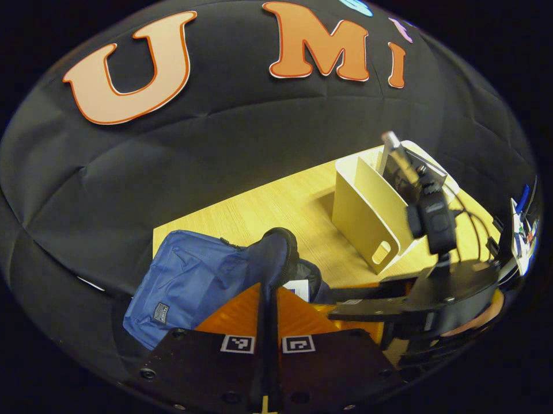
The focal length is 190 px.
How far from the schoolbag at pixel (x=194, y=281) is the bookshelf at pixel (x=372, y=215)?
Just about 36.6 centimeters.
How far from the spot at (x=174, y=115) is the spot at (x=318, y=83)?
Just about 38.9 centimeters.
How far from the spot at (x=226, y=272) is the spot at (x=216, y=210)?
Just about 31.8 centimeters.
